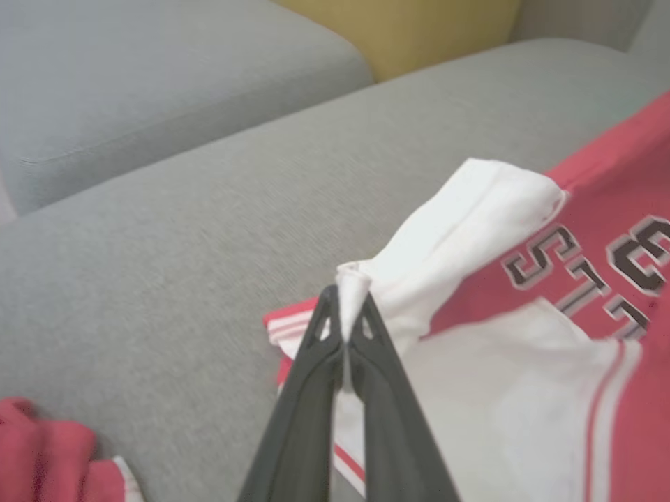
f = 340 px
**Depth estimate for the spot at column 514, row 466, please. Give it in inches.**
about 5.4 in

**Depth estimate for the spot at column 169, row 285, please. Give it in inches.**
about 8.3 in

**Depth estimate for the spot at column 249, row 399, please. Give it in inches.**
about 6.5 in

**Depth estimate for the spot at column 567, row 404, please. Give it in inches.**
about 6.0 in

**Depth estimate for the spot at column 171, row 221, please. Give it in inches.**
about 9.9 in

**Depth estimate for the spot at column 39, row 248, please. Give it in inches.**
about 9.6 in

